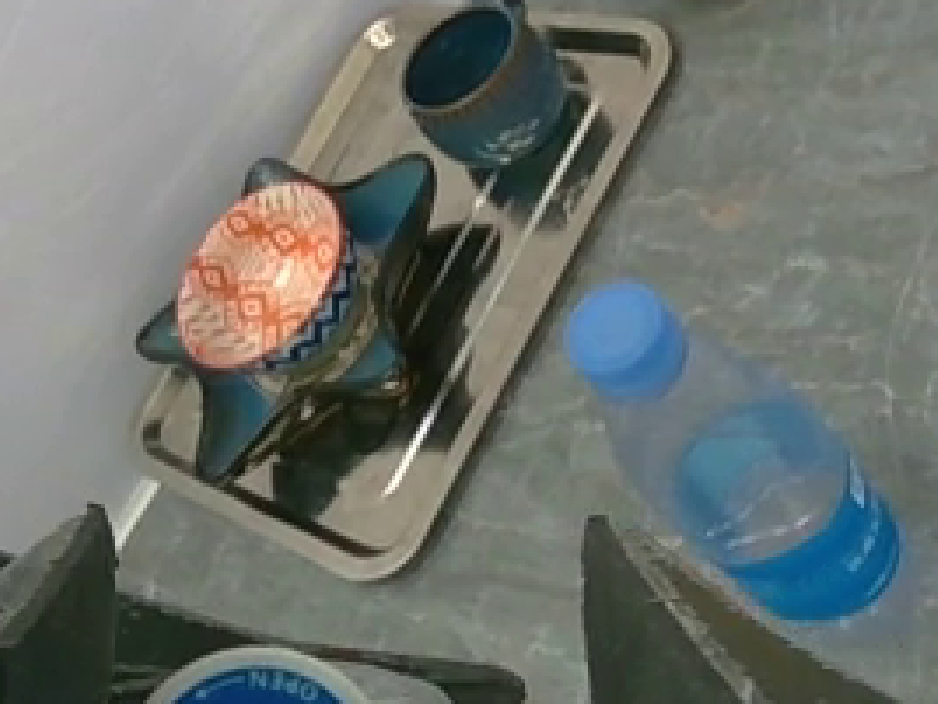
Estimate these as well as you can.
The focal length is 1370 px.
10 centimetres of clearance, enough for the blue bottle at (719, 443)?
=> Yes.
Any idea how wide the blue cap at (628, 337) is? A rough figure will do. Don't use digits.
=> Four centimetres.
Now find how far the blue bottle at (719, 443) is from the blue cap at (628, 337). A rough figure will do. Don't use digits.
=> Five centimetres.
